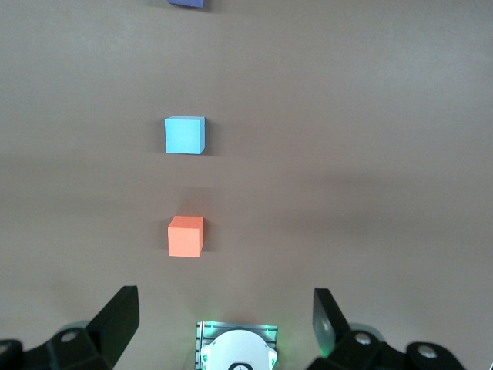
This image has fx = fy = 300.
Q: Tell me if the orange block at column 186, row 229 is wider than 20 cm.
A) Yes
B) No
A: B) No
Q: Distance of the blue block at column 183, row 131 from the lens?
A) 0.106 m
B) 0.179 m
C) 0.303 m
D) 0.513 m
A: D) 0.513 m
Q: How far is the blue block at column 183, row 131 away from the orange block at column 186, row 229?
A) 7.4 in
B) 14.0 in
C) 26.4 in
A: A) 7.4 in
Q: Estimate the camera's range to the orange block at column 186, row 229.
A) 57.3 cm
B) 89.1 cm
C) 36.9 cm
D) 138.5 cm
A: A) 57.3 cm
